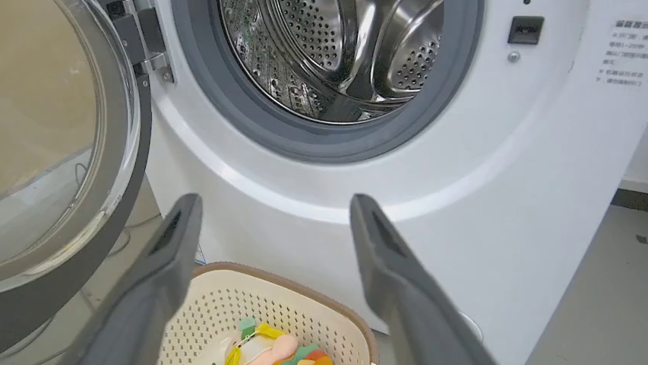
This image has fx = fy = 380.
Of the point at <477, 29> and the point at <524, 269>, the one nearer the lens is the point at <477, 29>.
Of the point at <229, 273> and the point at <516, 293>, the one nearer the lens is the point at <516, 293>.
Of the point at <490, 147> and the point at <513, 55>, the one nearer the lens is the point at <513, 55>.
Looking through the camera, the point at <249, 164> is about 532 millimetres away.
The direct distance between the point at <249, 164> and the point at <524, 269> works out to 356 millimetres.
The straight-line distance between the point at <513, 55> and the point at <516, 293> is 267 millimetres.
